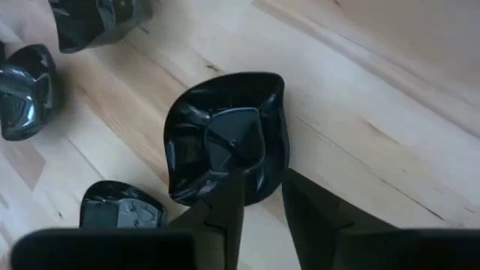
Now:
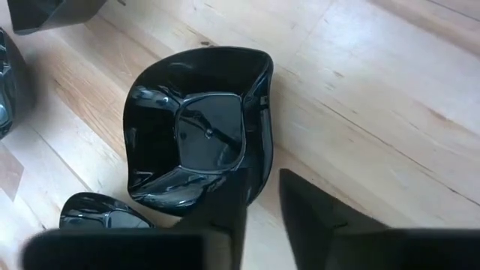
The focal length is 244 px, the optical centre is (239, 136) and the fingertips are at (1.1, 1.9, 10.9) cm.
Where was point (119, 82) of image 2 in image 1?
[139, 94]
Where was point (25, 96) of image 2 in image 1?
[57, 100]
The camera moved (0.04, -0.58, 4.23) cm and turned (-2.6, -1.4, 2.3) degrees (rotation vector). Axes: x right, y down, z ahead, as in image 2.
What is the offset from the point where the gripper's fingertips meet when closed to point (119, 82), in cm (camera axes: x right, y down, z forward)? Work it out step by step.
Same point in image 1: (139, 94)
Lens distortion: small
With the camera's turn undone = (139, 94) rotated by (2.6, 1.4, -2.3) degrees = (143, 87)
Parallax in x = 143 - 119 = 24 px
Pixels from centre = 143 - 239 = -96 px
Depth = (focal length * move right - pixels from centre * move ahead) / parallax = (244 * 0.04 - (-96) * 4.23) / 24 = (9.76 - (-406.08)) / 24 = 415.84 / 24 = 17.3 cm
Right of the camera = (x - centre x) * depth / focal length = (119 - 239) * 17.3 / 244 = -8.5 cm
Down from the camera = (y - centre y) * depth / focal length = (82 - 136) * 17.3 / 244 = -3.8 cm
Offset = (right, down, depth) - fingertips = (-8.5, -3.8, 17.3) - (1.1, 1.9, 10.9) = (-9.6, -5.7, 6.4) cm
If I closed now, would that point be between the fingertips? no
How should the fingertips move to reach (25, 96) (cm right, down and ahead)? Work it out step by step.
Same point in image 1: (57, 100)
Lens distortion: small
With the camera's turn undone = (57, 100) rotated by (2.6, 1.4, -2.3) degrees = (63, 97)
Parallax in x = 63 - 25 = 38 px
Pixels from centre = 63 - 239 = -176 px
Depth = (focal length * move right - pixels from centre * move ahead) / parallax = (244 * 0.04 - (-176) * 4.23) / 38 = (9.76 - (-744.48)) / 38 = 754.24 / 38 = 19.8 cm
Right of the camera ~ -17.6 cm
Down from the camera ~ -3.3 cm
Offset = (right, down, depth) - fingertips = (-17.6, -3.3, 19.8) - (1.1, 1.9, 10.9) = (-18.7, -5.2, 8.9) cm
If I closed now, would that point be between the fingertips? no
